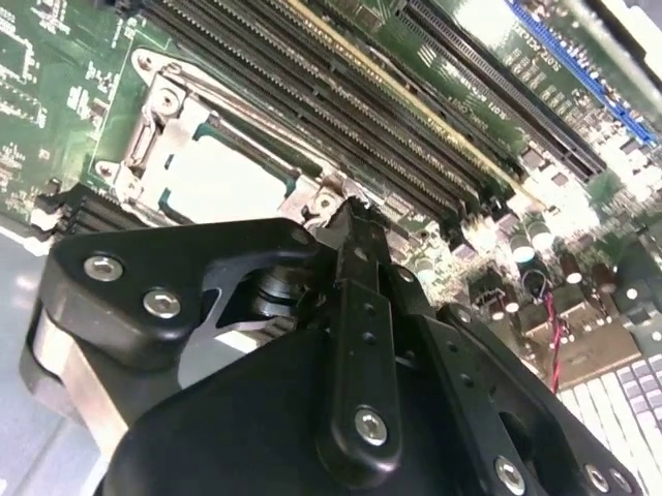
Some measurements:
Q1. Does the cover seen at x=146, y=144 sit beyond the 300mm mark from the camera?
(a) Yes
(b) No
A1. (b) No

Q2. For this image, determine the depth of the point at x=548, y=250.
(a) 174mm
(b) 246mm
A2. (a) 174mm

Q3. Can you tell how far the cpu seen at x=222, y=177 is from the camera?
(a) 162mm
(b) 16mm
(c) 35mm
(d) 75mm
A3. (a) 162mm

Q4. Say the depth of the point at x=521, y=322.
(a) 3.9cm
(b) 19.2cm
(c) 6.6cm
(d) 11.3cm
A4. (b) 19.2cm

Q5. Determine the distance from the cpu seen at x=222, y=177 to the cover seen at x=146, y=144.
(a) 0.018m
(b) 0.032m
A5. (b) 0.032m

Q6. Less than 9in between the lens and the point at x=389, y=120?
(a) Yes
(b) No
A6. (a) Yes

